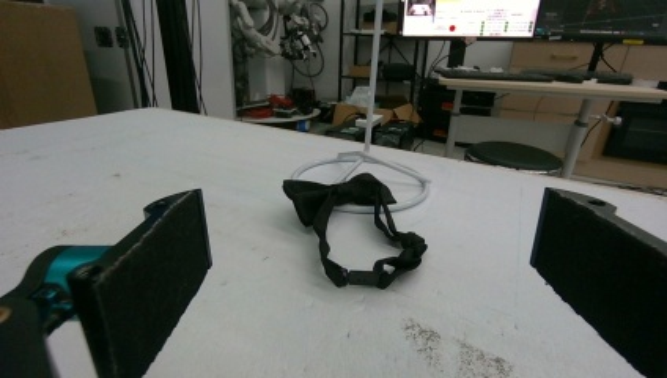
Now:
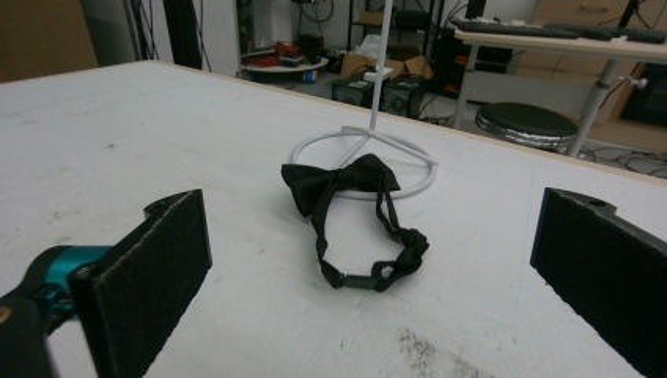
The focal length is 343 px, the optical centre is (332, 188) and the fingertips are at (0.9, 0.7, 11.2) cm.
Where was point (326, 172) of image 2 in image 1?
[325, 186]
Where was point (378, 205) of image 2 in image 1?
[376, 215]
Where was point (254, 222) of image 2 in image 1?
[257, 234]
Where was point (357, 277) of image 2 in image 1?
[360, 273]
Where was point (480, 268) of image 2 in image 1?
[478, 266]
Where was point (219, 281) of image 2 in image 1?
[225, 283]
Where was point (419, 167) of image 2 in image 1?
[412, 186]
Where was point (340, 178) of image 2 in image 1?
[339, 192]
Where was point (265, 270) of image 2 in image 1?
[269, 273]
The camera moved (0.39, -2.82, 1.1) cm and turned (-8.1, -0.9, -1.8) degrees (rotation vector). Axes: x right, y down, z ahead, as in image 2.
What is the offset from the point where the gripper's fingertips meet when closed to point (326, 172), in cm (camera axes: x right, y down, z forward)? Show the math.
Same point in image 1: (325, 186)
Lens distortion: small
Corrected for the turn = (325, 186) rotated by (8.1, 0.9, 1.8) degrees = (331, 137)
Disparity in y = 137 − 172 = -35 px
Pixels from centre = 137 − 188 = -51 px
Depth = (focal length × move down − pixels from centre × move ahead) / disparity = (343 × (-2.82) − (-51) × 1.1) / (-35) = (-967.26 − (-56.1)) / (-35) = -911.16 / (-35) = 26.0 cm
Right of the camera = (x − centre x) × depth / focal length = (326 − 332) × 26.0 / 343 = -0.5 cm
Down from the camera = (y − centre y) × depth / focal length = (172 − 188) × 26.0 / 343 = -1.2 cm
From the fingertips = (right, down, depth) − fingertips = (-0.5, -1.2, 26.0) − (0.9, 0.7, 11.2) = (-1.4, -1.9, 14.8) cm
Between the fingers? no
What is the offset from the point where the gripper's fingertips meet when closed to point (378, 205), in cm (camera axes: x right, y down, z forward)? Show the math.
Same point in image 1: (376, 215)
Lens distortion: small
Corrected for the turn = (376, 215) rotated by (8.1, 0.9, 1.8) degrees = (381, 168)
Disparity in y = 168 − 205 = -37 px
Pixels from centre = 168 − 188 = -20 px
Depth = (focal length × move down − pixels from centre × move ahead) / disparity = (343 × (-2.82) − (-20) × 1.1) / (-37) = (-967.26 − (-22)) / (-37) = -945.26 / (-37) = 25.5 cm
Right of the camera = (x − centre x) × depth / focal length = (378 − 332) × 25.5 / 343 = 3.4 cm
Down from the camera = (y − centre y) × depth / focal length = (205 − 188) × 25.5 / 343 = 1.3 cm
From the fingertips = (right, down, depth) − fingertips = (3.4, 1.3, 25.5) − (0.9, 0.7, 11.2) = (2.5, 0.6, 14.3) cm
Between the fingers? no
